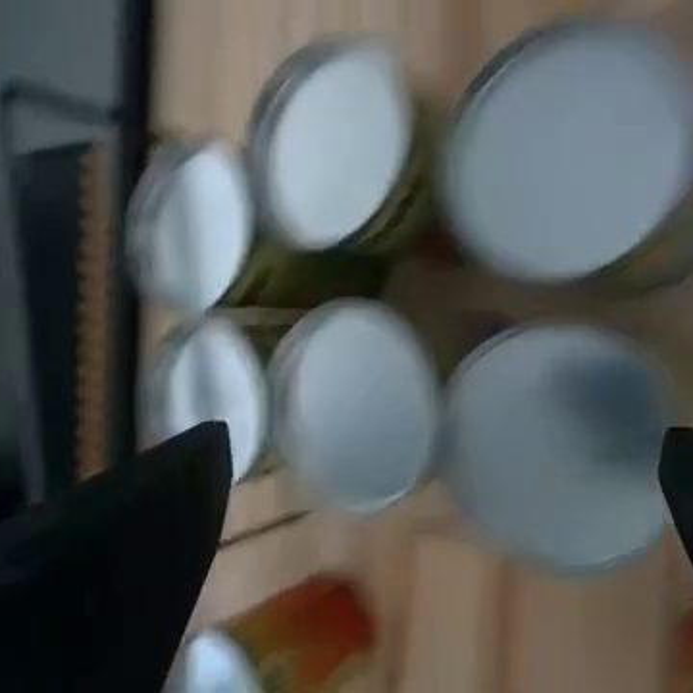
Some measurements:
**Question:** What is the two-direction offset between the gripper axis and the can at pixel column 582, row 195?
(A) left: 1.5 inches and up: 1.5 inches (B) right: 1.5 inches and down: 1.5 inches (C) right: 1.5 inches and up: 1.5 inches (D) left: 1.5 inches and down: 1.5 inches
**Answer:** C

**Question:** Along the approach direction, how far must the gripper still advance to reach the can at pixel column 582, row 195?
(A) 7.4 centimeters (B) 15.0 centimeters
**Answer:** A

